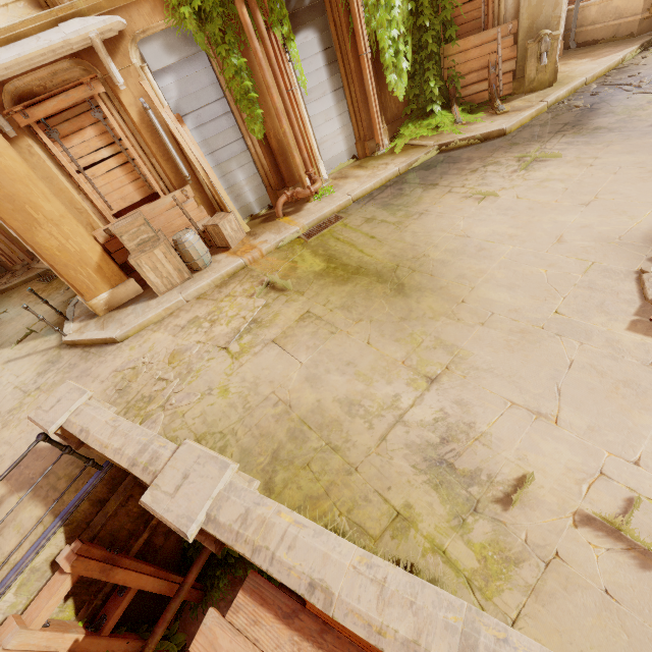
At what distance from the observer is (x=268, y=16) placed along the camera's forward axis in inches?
256

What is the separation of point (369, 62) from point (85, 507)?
33.9ft

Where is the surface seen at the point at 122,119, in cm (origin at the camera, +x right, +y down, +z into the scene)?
(-401, -407, 644)

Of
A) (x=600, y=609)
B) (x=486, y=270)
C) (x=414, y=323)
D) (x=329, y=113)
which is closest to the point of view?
(x=600, y=609)

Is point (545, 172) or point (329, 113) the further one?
point (329, 113)

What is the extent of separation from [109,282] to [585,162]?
989cm

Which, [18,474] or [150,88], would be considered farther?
[150,88]

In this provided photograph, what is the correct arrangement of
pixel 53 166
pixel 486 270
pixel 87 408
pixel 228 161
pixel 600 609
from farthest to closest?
pixel 228 161
pixel 53 166
pixel 486 270
pixel 87 408
pixel 600 609

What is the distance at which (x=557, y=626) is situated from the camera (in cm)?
221

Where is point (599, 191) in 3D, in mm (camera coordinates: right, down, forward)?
(4458, -2200, 5312)

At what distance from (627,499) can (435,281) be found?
10.7 feet

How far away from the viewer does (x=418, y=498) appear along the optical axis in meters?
3.01

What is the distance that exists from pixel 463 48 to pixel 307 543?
11565 mm

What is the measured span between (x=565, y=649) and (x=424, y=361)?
257 cm

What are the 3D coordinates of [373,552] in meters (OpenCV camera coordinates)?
(0.40, 1.91, 2.75)

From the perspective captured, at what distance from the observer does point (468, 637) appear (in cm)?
150

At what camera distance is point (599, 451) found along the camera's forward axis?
2.83 meters

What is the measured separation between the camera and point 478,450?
3.13 m

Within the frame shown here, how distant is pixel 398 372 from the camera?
4.05 meters

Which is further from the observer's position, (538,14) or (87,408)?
(538,14)

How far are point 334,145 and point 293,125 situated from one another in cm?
186

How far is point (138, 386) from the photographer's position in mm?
5449

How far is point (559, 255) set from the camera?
4.59 metres
